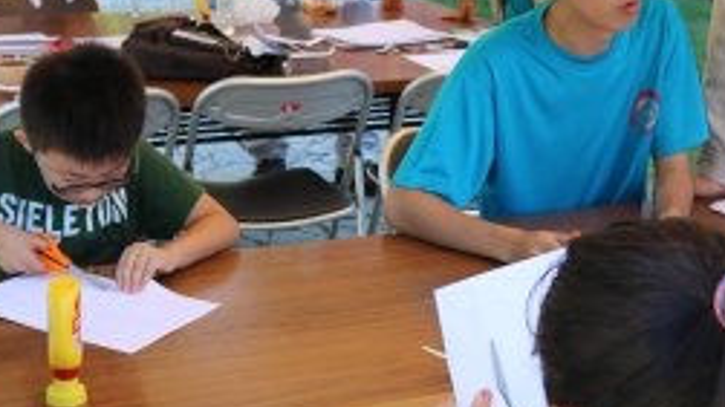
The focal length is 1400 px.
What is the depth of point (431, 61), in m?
4.10
